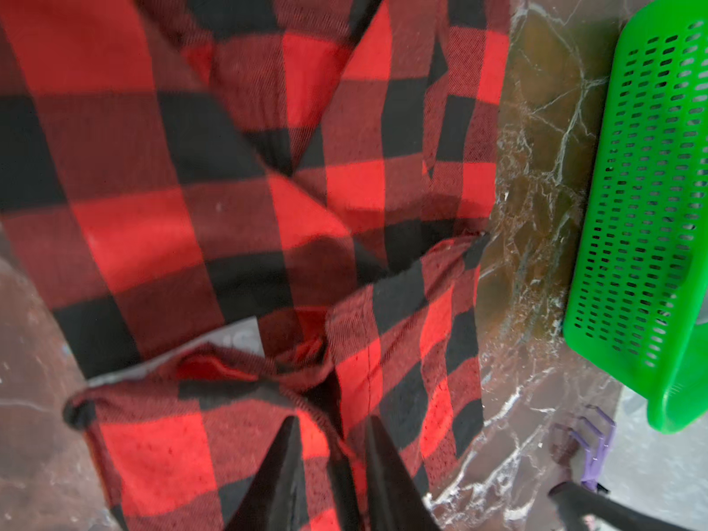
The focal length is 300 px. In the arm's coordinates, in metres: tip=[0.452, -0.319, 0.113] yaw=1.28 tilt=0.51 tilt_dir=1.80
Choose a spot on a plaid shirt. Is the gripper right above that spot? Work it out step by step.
Plaid shirt: pixel (222, 163)
Spot straight below the gripper: (264, 327)
Gap right in the image ≈ -0.017 m
Gap up in the image ≈ 0.082 m
Image right, in the arm's axes = (cos(yaw), sin(yaw)) = (cos(1.28), sin(1.28)) = (0.287, 0.958)
Image up, in the arm's axes = (-sin(yaw), cos(yaw)) = (-0.958, 0.287)
Move = gap right × image right + gap up × image up = -0.017 × (0.287, 0.958) + 0.082 × (-0.958, 0.287) = (-0.083, 0.007) m
Goal = tip + move = (0.452, -0.319) + (-0.083, 0.007) = (0.369, -0.312) m
Distance to move = √((-0.083)² + 0.007²) = 0.083 m
Lined up (within 0.02 m)? 0.083 ≥ 0.02, so no
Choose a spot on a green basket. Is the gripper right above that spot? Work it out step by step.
Green basket: pixel (682, 111)
Spot straight below the gripper: (264, 327)
Gap right in the image ≈ 0.302 m
Gap up in the image ≈ 0.126 m
Image right, in the arm's axes = (cos(yaw), sin(yaw)) = (cos(1.28), sin(1.28)) = (0.287, 0.958)
Image up, in the arm's axes = (-sin(yaw), cos(yaw)) = (-0.958, 0.287)
Move = gap right × image right + gap up × image up = 0.302 × (0.287, 0.958) + 0.126 × (-0.958, 0.287) = (-0.034, 0.325) m
Goal = tip + move = (0.452, -0.319) + (-0.034, 0.325) = (0.418, 0.006) m
Distance to move = √((-0.034)² + 0.325²) = 0.327 m
Lined up (within 0.02 m)? 0.327 ≥ 0.02, so no
